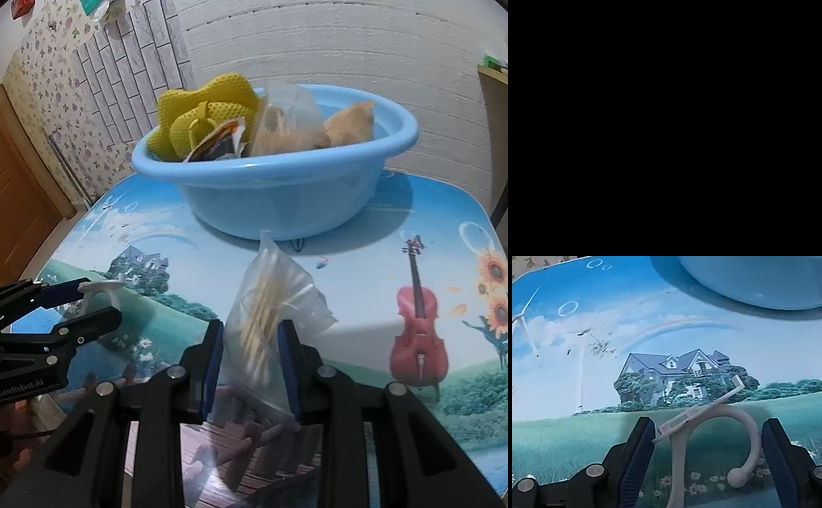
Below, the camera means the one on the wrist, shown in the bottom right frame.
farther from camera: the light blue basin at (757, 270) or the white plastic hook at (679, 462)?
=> The light blue basin.
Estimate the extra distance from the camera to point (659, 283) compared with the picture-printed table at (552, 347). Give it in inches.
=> 1.4 inches.
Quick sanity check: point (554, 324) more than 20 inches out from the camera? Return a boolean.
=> False
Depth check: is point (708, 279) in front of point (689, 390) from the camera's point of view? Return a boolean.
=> False
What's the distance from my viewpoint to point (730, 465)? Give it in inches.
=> 5.1 inches.
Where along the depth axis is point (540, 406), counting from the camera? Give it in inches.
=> 6.4 inches.
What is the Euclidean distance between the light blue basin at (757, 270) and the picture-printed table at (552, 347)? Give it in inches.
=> 6.7 inches.
